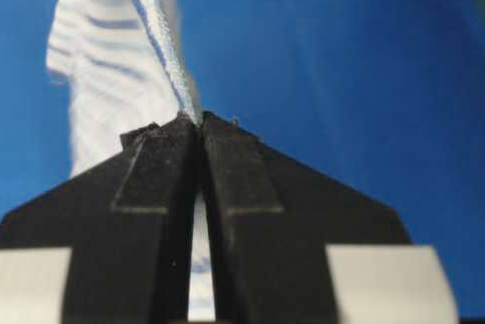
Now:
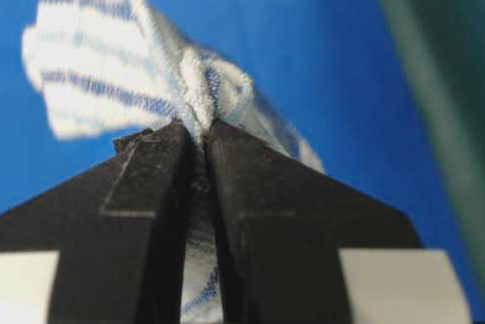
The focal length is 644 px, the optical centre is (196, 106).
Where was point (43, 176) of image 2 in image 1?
[34, 77]
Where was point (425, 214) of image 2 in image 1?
[479, 65]
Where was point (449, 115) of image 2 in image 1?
out of view
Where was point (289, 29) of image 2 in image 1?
out of view
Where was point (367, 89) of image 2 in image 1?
out of view
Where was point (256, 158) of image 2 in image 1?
on the gripper
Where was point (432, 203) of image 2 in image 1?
out of view
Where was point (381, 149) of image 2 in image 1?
out of view
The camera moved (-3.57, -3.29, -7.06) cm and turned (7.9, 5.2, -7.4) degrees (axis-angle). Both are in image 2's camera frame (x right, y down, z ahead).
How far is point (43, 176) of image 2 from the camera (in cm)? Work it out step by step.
In image 1: (34, 77)
Lens distortion: small
Without the rotation = (34, 77) rotated by (-7.9, -5.2, 7.4) degrees = (-30, 141)
Parallax in x = -30 − 43 = -73 px
Pixels from centre = -30 − 196 = -226 px
Depth = (focal length × move right − pixels from centre × move ahead) / parallax = (644 × (-3.57) − (-226) × (-7.06)) / (-73) = (-2299.08 − 1595.56) / (-73) = -3894.64 / (-73) = 53.4 cm
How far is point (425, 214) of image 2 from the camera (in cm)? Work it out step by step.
In image 1: (479, 65)
Lens distortion: small
Without the rotation = (479, 65) rotated by (-7.9, -5.2, 7.4) degrees = (410, 186)
Parallax in y = 186 − 214 = -28 px
Pixels from centre = 186 − 106 = 80 px
Depth = (focal length × move down − pixels from centre × move ahead) / parallax = (644 × (-3.29) − 80 × (-7.06)) / (-28) = (-2118.76 − (-564.8)) / (-28) = -1553.96 / (-28) = 55.5 cm
